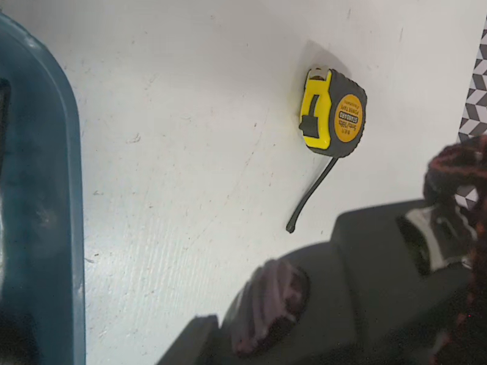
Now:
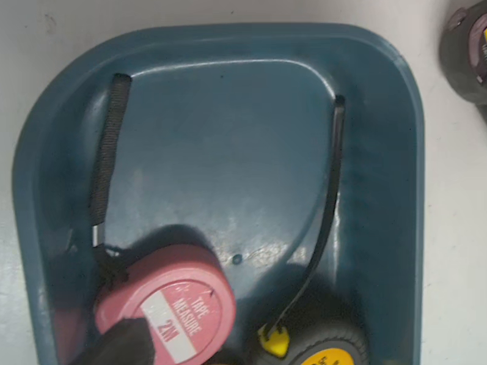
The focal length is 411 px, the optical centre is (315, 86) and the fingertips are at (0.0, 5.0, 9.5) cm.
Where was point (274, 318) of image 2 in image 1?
out of view
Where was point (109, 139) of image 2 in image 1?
out of view
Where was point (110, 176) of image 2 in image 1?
out of view
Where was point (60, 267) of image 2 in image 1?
out of view
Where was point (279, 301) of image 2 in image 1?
out of view
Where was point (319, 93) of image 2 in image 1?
out of view
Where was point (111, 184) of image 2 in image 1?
out of view
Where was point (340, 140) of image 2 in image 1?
[1, 134]
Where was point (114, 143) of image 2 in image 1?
out of view
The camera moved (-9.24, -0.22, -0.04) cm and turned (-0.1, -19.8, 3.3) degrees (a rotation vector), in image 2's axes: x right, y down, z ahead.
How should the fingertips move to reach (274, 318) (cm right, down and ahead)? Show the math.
Same point in image 1: out of view, so can't triangulate
Depth ~ 23.1 cm
Right of the camera ~ -2.4 cm
Down from the camera ~ 12.2 cm
Offset = (right, down, depth) - fingertips = (-2.4, 12.2, 23.1) - (0.0, 5.0, 9.5) = (-2.4, 7.2, 13.6) cm
Between the fingers? no
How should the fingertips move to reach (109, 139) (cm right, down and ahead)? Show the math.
Same point in image 1: out of view, so can't triangulate
Depth ~ 19.0 cm
Right of the camera ~ -9.6 cm
Down from the camera ~ 2.3 cm
Offset = (right, down, depth) - fingertips = (-9.6, 2.3, 19.0) - (0.0, 5.0, 9.5) = (-9.6, -2.7, 9.5) cm
Between the fingers? no
